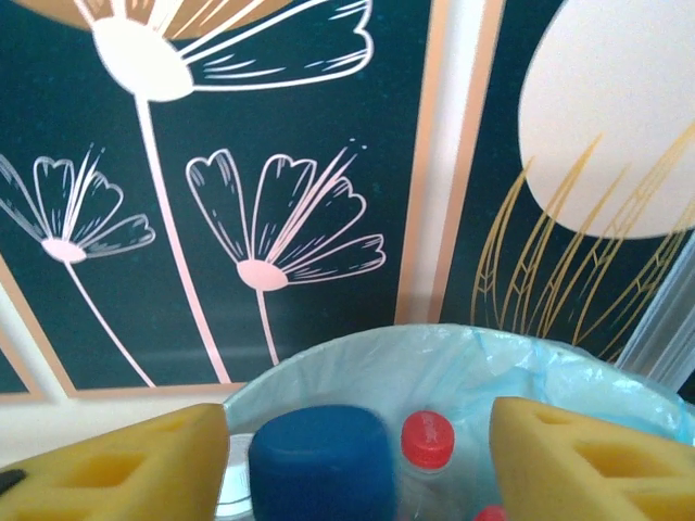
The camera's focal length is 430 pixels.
Is the gap between the fingertips and the white cap smaller than 50 mm?
A) Yes
B) No
B)
How far ahead along the tool axis is the light blue bag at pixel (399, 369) from the TCP?
A) 263 mm
B) 127 mm
C) 543 mm
B)
